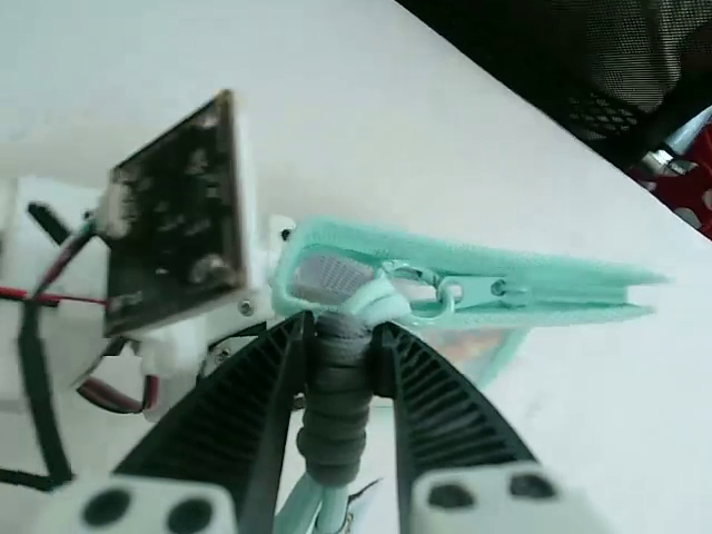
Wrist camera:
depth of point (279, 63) 42.3 centimetres.
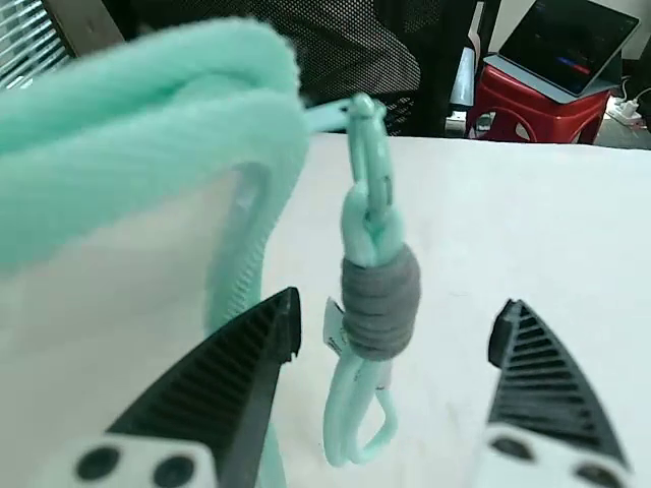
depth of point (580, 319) 27.3 centimetres.
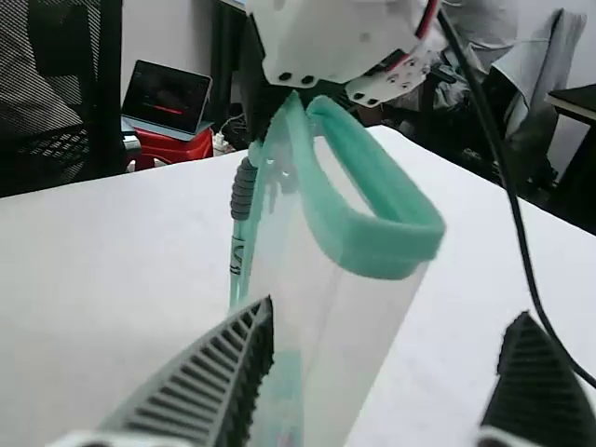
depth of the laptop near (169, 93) 133.0 centimetres.
